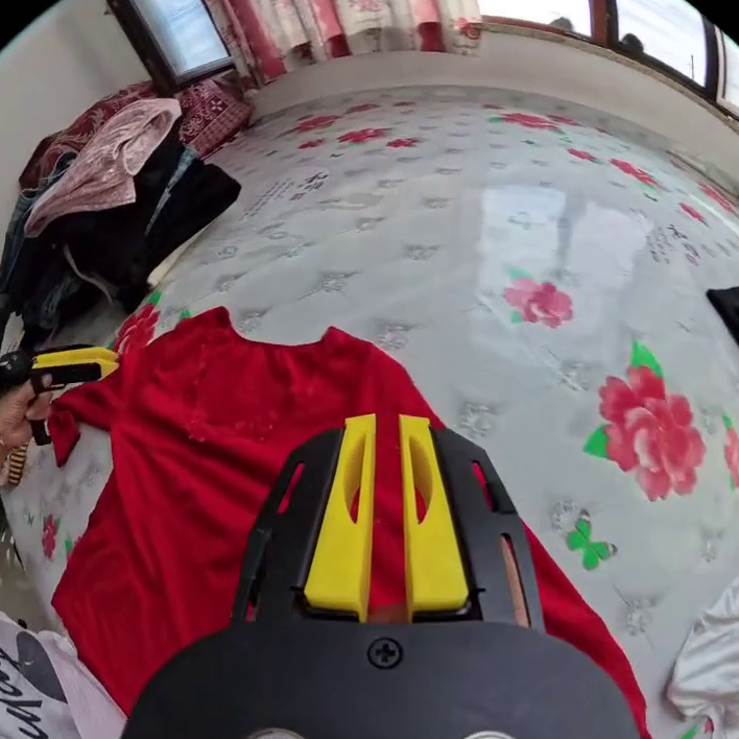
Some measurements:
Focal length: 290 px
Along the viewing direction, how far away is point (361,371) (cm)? 39.7cm
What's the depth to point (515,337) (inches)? 15.8in
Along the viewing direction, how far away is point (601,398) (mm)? 328mm
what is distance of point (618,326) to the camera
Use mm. 382mm
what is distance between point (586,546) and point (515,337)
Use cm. 29.6cm
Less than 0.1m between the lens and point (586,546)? no
